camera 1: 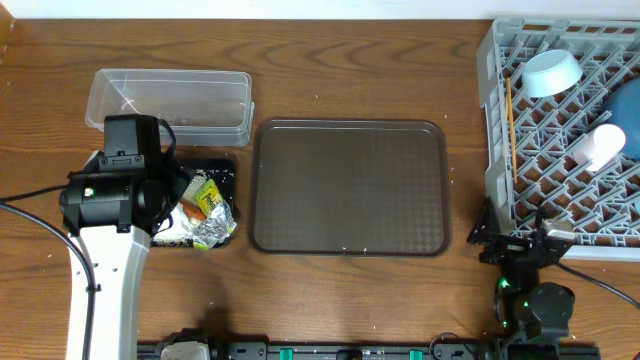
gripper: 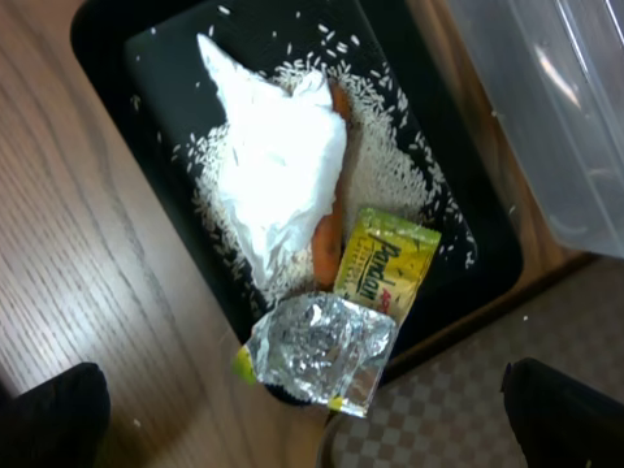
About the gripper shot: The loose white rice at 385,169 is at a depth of 295 mm.
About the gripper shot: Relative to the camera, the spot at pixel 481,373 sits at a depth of 317 mm.
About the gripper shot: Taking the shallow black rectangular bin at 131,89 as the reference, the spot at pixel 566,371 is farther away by 58 mm.
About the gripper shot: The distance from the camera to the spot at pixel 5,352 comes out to 274 mm.
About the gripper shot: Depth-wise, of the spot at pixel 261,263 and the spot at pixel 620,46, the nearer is the spot at pixel 261,263.
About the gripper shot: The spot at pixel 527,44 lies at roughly 242 mm from the camera.
